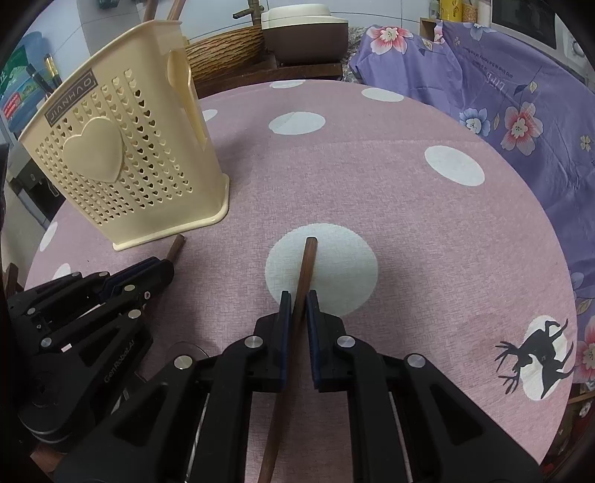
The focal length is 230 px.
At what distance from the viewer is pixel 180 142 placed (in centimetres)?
11.7

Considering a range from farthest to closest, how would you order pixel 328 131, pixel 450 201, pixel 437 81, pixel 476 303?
pixel 437 81 > pixel 328 131 > pixel 450 201 > pixel 476 303

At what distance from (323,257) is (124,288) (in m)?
0.125

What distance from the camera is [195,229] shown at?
176mm

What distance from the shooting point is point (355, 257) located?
0.473 ft

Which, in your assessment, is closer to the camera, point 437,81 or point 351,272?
point 351,272

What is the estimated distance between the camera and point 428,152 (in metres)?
0.201

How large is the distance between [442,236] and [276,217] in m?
0.126

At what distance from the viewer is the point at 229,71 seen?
0.537 metres

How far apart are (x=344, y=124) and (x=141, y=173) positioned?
0.222m

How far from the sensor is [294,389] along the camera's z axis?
0.102m

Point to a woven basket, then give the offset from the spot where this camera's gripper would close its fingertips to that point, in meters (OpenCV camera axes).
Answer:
[227, 48], offset (-0.204, -0.582, 0.329)

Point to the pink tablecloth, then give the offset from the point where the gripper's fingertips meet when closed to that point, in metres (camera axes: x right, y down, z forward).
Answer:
(409, 230), offset (0.078, -0.043, 0.021)

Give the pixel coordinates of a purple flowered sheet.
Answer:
[521, 93]

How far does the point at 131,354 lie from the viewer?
0.223ft

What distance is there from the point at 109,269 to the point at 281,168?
7.74 inches

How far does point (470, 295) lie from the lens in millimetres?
115

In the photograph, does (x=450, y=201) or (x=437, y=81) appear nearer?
(x=450, y=201)

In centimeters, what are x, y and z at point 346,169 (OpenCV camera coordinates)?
(4.3, -6.3, 19.6)

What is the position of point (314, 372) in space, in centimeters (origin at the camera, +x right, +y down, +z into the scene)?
(0.6, 4.5, 6.9)
